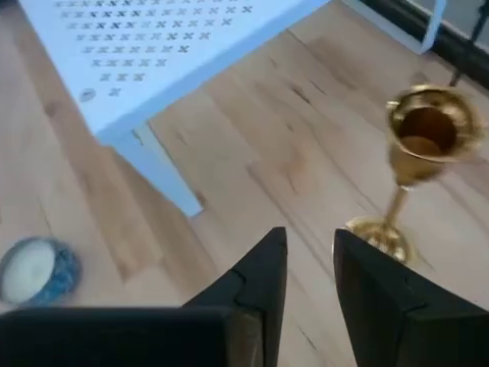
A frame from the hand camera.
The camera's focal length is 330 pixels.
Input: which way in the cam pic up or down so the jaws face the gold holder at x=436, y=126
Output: up
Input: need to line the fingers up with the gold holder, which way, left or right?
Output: right
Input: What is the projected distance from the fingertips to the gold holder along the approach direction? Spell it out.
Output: twenty-six millimetres
